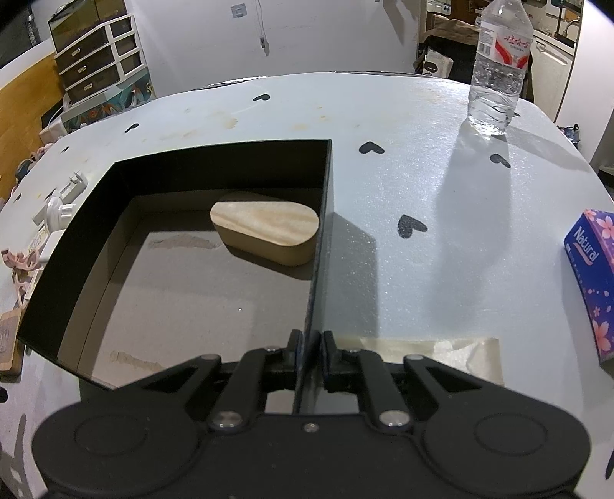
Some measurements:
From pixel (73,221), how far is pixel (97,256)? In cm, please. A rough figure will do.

4 cm

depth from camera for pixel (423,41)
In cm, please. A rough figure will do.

74 cm

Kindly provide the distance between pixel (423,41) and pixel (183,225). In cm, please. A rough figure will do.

106 cm

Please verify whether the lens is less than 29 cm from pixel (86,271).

yes

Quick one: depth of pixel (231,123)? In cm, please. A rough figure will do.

34 cm

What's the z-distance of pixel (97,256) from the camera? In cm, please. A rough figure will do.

19 cm

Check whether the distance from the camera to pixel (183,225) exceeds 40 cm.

no

